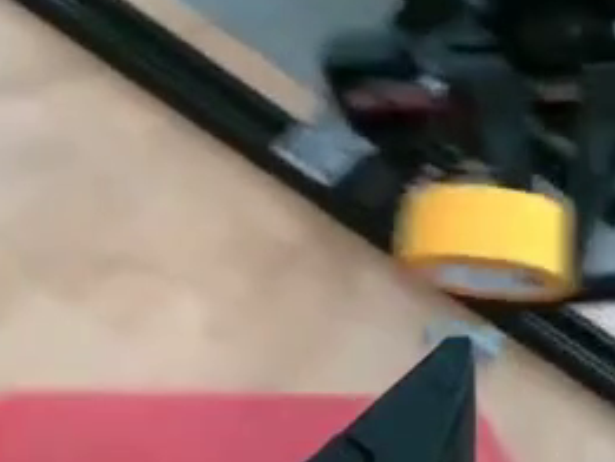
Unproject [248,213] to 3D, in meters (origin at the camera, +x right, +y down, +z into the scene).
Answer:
(-0.040, -0.013, 0.584)

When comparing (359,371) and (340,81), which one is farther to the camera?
(359,371)

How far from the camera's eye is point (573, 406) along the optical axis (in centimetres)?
58.4

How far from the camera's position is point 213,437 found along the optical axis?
0.365 metres

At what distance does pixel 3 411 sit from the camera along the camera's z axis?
0.311 m

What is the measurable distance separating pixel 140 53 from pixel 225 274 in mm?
231

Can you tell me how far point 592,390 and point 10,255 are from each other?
44.4cm

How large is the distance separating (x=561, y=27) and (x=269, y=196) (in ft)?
1.208

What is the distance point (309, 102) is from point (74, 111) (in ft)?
0.788

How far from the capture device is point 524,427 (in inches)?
21.07

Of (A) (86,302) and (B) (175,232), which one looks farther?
(B) (175,232)

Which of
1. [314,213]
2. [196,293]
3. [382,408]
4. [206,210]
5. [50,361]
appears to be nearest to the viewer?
[382,408]

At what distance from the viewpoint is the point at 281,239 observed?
579mm

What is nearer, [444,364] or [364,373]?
[444,364]

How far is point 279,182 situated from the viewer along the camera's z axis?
633 mm

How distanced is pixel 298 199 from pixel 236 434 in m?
0.287

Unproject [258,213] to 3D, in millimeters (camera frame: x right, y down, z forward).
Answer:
(-34, -13, 588)

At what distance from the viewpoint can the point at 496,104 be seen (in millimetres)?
267

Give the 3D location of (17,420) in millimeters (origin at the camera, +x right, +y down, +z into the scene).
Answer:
(-106, 72, 317)

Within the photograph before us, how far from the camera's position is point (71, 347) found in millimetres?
424

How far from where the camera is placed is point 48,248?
47.0 cm

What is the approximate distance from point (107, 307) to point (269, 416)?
134 mm

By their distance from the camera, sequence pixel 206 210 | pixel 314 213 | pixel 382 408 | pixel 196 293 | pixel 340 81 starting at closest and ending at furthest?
pixel 382 408, pixel 340 81, pixel 196 293, pixel 206 210, pixel 314 213
